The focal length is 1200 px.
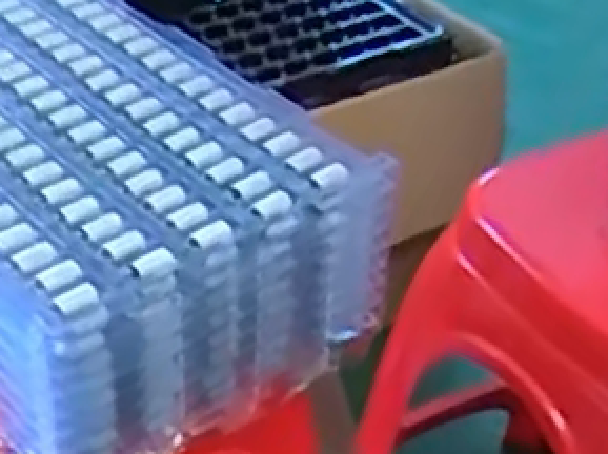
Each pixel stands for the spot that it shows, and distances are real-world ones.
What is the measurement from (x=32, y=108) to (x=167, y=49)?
0.331 ft

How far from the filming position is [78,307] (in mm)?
583

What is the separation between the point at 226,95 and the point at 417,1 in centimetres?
65.7

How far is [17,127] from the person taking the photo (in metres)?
0.721

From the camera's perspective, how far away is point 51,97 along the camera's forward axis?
741mm

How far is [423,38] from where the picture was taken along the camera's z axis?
1.297 metres

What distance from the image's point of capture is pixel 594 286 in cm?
87.2

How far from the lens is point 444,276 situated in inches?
38.21

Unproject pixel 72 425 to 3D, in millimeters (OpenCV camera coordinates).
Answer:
(-118, 102, 612)

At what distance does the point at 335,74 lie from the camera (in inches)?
49.42

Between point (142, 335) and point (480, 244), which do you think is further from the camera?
point (480, 244)

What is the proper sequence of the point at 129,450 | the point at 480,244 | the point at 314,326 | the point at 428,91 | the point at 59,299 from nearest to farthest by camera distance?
the point at 59,299 < the point at 129,450 < the point at 314,326 < the point at 480,244 < the point at 428,91

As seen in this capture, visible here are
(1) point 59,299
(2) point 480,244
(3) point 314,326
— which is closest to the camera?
(1) point 59,299

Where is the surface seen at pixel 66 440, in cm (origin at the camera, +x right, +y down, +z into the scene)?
(-12.0, 10.8, 60.3)

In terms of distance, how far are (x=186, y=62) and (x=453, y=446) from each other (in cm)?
74.2

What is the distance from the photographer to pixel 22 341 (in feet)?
1.916

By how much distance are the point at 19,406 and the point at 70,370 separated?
42mm

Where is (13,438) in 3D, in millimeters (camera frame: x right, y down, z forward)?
(-158, 116, 651)

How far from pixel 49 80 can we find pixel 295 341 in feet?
0.749

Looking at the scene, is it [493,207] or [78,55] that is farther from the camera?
[493,207]

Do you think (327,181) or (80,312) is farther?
(327,181)

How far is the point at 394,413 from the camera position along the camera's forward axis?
106.0cm

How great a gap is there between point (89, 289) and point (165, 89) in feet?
0.717
